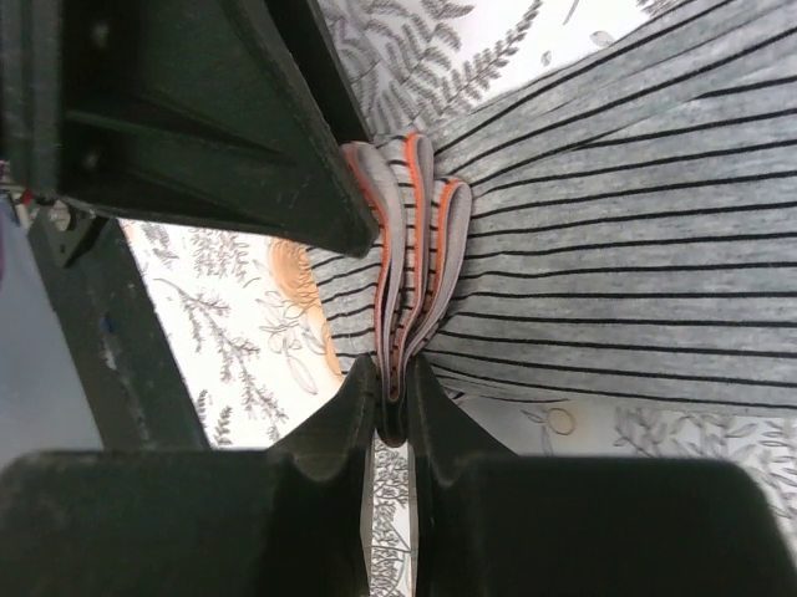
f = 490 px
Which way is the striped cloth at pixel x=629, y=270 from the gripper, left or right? right
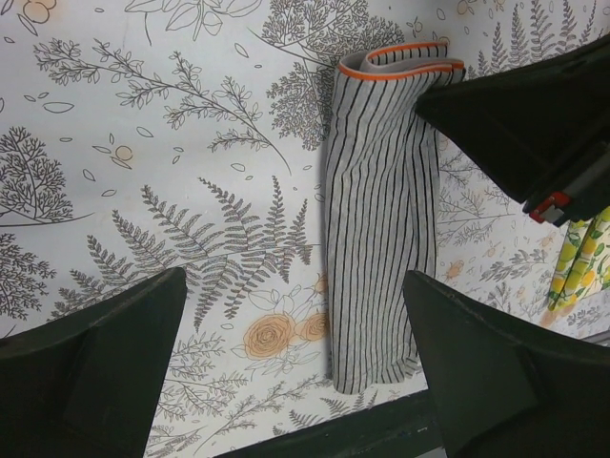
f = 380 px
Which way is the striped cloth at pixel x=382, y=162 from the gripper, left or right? right
